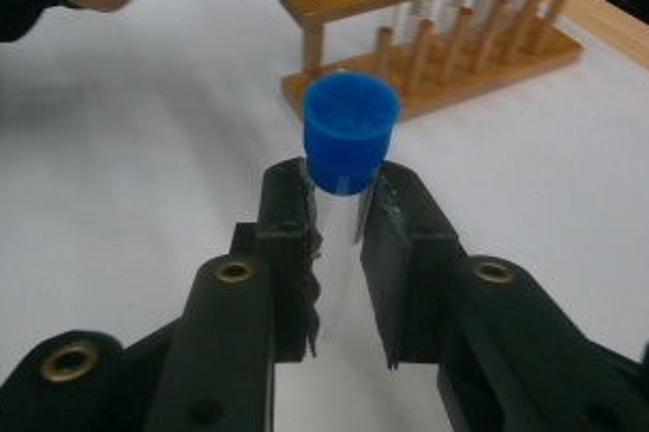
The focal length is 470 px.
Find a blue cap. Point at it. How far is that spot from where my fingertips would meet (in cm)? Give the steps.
Where the fingertips would meet: at (327, 210), depth ≈ 11.2 cm
Blue cap: at (350, 99), depth ≈ 6.8 cm
Forward = object depth - fingertip depth = 6.8 - 11.2 = -4.4 cm
Right of the fingertips ≈ 0.0 cm
Down from the fingertips ≈ -1.9 cm
Straight-line distance = √(forward² + right² + down²) = √((-4.4)² + 0.0² + (-1.9)²) = 4.8 cm
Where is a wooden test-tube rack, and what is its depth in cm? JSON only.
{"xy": [440, 69], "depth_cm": 33.2}
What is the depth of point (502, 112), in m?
0.34
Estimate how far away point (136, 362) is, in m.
0.06
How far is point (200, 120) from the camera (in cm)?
33.9
